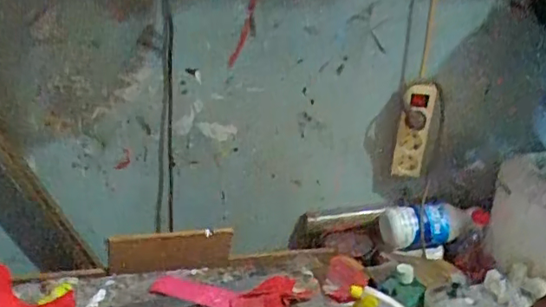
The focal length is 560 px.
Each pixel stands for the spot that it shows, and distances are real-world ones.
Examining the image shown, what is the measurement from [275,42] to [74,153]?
41.6 cm

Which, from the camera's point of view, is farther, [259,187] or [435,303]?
[259,187]

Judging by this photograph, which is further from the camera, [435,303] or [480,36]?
[480,36]

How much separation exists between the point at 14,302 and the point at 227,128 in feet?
1.504

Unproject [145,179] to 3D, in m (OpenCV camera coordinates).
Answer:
(-0.236, 0.049, 1.043)

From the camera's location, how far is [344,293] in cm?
87.5

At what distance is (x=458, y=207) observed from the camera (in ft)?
3.265

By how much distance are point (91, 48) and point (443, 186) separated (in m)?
0.621

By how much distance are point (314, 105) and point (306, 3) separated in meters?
0.232

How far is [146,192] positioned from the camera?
108.2 cm

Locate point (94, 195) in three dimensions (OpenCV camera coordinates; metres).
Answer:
(-0.336, 0.079, 1.059)

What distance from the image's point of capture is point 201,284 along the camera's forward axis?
2.290 feet

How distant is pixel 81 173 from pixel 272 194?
1.126ft

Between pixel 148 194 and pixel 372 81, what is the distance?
474 mm

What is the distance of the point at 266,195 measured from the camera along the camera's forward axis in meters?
1.047

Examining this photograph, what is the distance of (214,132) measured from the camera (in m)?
0.953

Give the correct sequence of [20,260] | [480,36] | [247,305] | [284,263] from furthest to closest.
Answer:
[20,260] > [480,36] > [284,263] > [247,305]

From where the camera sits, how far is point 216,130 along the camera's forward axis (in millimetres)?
953

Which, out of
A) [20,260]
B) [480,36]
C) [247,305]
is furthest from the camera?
[20,260]

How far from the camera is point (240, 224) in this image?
109.6cm

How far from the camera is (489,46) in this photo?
35.18 inches

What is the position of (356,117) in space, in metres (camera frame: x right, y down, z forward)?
(0.149, -0.064, 1.002)

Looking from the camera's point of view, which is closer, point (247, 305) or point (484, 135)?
point (247, 305)
